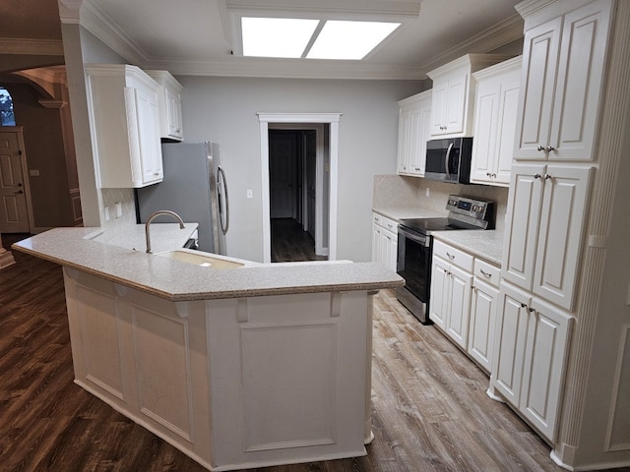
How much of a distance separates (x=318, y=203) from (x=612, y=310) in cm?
493

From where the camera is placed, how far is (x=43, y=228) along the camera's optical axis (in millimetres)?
7418

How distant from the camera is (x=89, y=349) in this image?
101 inches

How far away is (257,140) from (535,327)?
3.68 m

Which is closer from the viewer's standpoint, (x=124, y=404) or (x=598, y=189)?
(x=598, y=189)

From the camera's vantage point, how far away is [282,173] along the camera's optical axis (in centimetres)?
986

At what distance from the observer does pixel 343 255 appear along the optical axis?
5.41 meters

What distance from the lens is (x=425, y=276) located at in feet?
12.2

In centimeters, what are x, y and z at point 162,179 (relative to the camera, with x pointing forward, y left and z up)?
(402, 147, 55)

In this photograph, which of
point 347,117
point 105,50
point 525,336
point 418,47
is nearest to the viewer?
point 525,336

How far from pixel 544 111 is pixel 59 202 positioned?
25.5ft

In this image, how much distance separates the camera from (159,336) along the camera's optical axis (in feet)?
6.75

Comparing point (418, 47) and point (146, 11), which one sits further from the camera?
point (418, 47)

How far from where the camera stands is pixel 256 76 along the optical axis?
4770mm

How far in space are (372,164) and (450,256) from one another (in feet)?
7.26

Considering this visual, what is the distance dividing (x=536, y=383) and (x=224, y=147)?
397cm

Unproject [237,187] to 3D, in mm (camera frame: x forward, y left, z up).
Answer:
(5031, 937, 591)

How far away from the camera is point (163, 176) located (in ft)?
13.2

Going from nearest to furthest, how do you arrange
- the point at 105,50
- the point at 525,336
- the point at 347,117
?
the point at 525,336 → the point at 105,50 → the point at 347,117

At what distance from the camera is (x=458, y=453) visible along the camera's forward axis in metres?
2.17

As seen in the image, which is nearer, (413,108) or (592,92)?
(592,92)

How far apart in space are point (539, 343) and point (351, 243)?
3.31 meters

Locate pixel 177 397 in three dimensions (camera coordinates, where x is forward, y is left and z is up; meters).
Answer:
(2.08, 0.69, -0.81)
